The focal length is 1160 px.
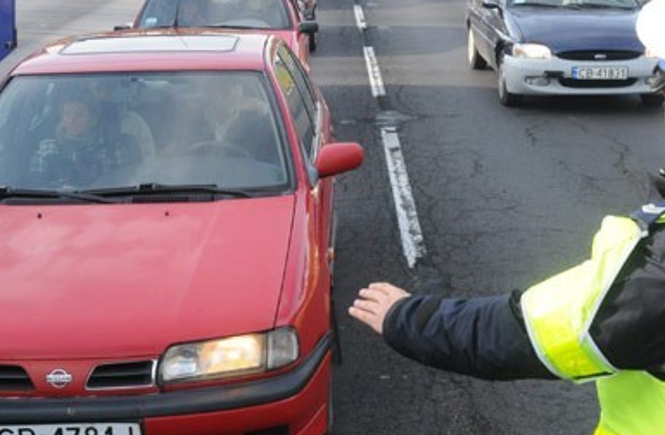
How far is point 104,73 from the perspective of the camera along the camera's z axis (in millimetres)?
5642

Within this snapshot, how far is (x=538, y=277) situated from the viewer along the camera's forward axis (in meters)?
6.79

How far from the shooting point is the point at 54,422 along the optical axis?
3868 millimetres

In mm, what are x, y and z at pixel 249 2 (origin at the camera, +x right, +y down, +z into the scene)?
(-795, -2065, 11098)

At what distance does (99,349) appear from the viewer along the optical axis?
3.93 metres

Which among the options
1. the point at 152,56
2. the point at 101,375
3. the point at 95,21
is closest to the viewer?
the point at 101,375

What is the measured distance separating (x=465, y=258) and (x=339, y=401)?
2.25 m

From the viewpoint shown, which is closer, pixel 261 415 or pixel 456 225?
pixel 261 415

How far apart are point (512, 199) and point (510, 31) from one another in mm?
3981

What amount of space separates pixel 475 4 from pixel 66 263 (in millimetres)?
11168

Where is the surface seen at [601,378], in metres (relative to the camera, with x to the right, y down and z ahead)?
(0.51, 0.31, 2.18)

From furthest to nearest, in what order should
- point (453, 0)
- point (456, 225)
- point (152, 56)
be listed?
point (453, 0) > point (456, 225) > point (152, 56)

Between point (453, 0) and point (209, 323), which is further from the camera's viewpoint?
point (453, 0)

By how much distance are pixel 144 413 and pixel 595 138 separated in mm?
7710

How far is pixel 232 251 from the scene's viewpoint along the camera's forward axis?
449cm

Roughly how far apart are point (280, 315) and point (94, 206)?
3.94 ft

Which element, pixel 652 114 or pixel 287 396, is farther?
pixel 652 114

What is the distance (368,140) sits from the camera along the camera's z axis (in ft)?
35.6

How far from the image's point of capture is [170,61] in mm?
5723

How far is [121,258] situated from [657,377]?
2.75m

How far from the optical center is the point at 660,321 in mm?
1982

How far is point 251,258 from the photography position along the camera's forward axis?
444 centimetres

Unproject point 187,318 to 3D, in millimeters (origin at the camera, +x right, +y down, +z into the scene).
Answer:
(-504, 351, 4054)
